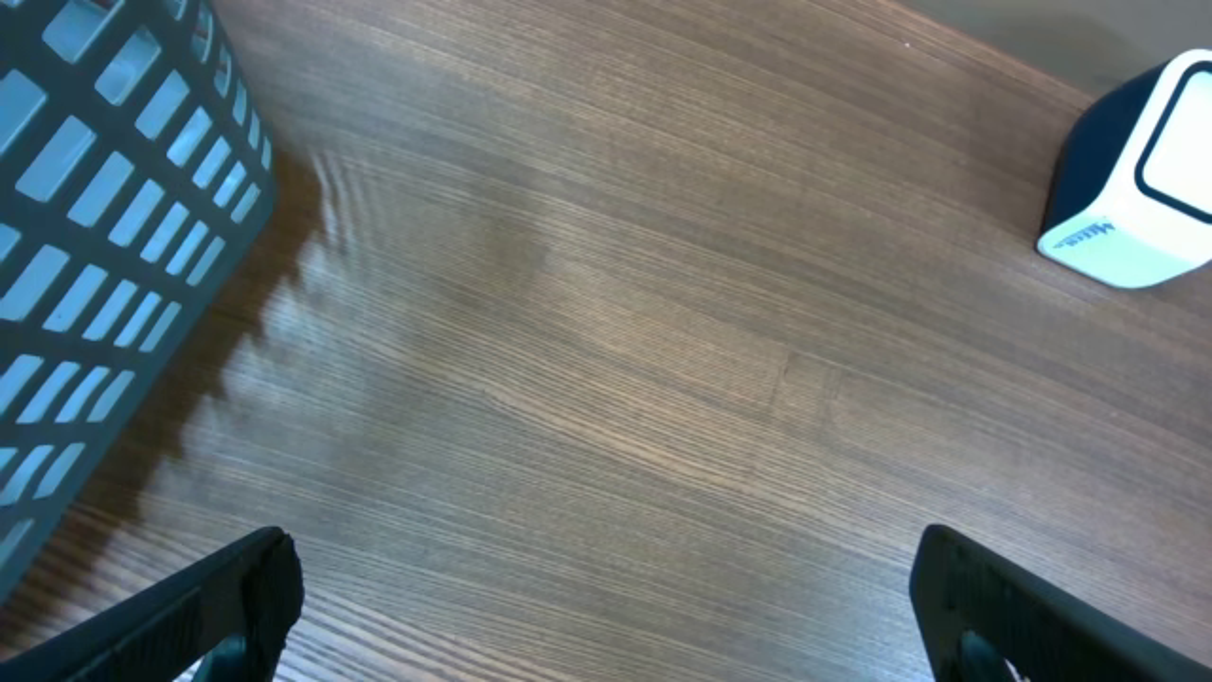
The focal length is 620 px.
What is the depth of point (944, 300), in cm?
40.7
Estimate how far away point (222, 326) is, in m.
0.333
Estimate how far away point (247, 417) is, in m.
0.327
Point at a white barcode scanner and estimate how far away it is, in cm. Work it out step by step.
Pixel: (1129, 205)
Endpoints: (1124, 86), (1124, 287)
Size in the image = 287 − 86 = 201 px
Physical size ≈ 13.1 cm
Distance = focal length × physical size ÷ size in the image = 620 × 13.1 ÷ 201 = 40.4 cm
